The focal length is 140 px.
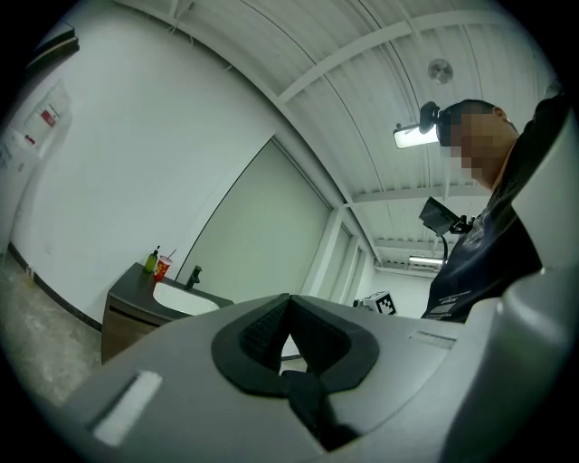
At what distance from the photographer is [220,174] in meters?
1.003

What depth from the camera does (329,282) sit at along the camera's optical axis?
2431 millimetres

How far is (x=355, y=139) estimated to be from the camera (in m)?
1.360

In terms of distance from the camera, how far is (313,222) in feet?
6.608

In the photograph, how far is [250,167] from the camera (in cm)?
132.7

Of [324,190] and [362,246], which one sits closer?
[324,190]

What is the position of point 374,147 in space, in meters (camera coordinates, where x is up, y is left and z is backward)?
(1.000, -1.063, -1.330)

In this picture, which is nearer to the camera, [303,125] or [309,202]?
[303,125]

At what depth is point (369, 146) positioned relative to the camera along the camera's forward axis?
1.346 meters

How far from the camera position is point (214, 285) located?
111.9 centimetres

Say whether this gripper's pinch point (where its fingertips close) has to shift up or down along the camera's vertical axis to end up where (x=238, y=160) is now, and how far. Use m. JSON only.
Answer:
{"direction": "up", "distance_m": 0.675}

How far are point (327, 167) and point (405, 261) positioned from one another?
3790 mm

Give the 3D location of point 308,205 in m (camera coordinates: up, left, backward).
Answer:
(0.358, -0.317, -1.939)

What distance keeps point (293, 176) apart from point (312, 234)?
2.864 ft

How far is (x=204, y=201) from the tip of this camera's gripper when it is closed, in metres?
1.080

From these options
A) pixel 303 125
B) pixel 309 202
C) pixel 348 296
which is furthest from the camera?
pixel 348 296

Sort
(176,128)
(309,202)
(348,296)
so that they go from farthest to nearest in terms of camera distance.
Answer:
(348,296)
(309,202)
(176,128)

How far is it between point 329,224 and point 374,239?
1809 millimetres

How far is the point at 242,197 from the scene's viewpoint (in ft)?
4.216

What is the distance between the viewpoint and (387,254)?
3.396 meters

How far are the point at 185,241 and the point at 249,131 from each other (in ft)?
3.766

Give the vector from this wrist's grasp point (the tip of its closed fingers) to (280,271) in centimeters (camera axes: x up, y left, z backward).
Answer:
(-45.6, 8.4, -151.6)

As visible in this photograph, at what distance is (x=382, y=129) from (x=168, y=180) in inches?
80.37

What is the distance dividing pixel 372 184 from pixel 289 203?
133.0cm

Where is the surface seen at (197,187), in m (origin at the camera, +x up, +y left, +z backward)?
(0.323, 0.674, -0.896)

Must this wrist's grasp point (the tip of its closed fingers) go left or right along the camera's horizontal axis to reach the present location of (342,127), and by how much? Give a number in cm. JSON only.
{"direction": "right", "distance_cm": 63.9}
